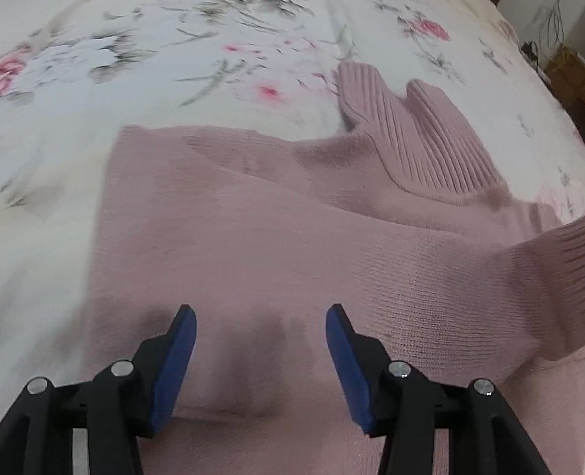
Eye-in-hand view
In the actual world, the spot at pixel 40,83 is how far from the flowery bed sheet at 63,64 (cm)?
about 3.5 centimeters
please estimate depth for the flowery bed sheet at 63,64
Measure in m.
about 0.195 meters
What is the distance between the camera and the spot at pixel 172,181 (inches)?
about 6.5 inches
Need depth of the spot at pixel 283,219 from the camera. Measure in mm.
about 179 millimeters
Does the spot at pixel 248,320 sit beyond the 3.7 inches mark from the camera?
yes
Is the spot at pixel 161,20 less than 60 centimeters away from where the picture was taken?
yes
